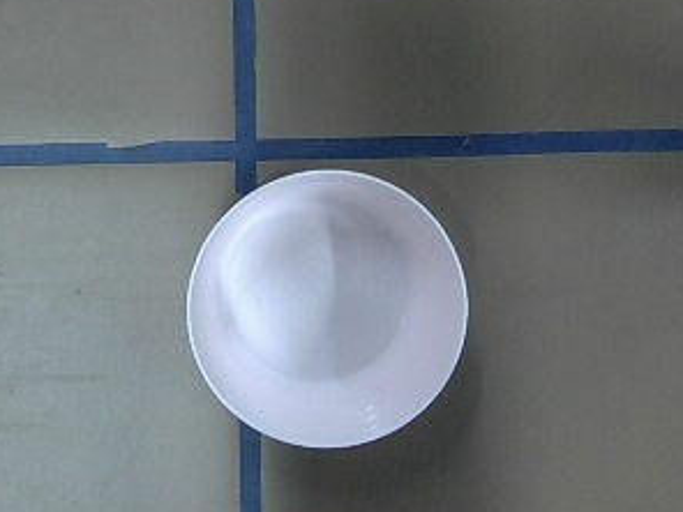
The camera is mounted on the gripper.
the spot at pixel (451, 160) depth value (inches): 19.5
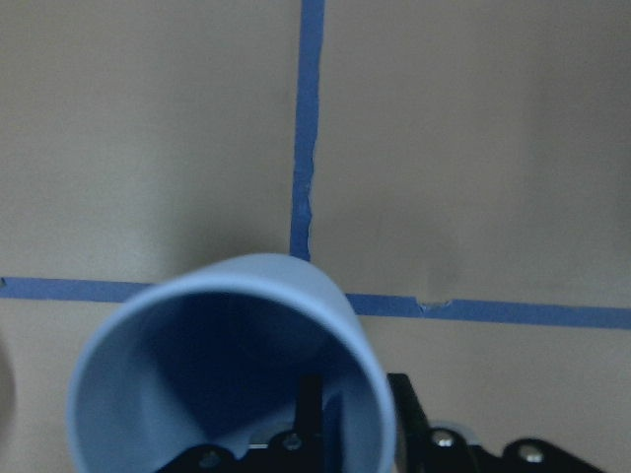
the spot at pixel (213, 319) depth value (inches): 7.5
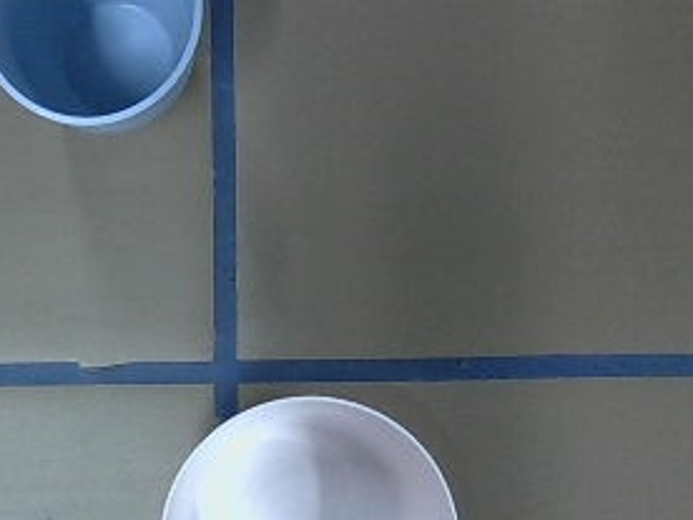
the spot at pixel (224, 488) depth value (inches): 19.4
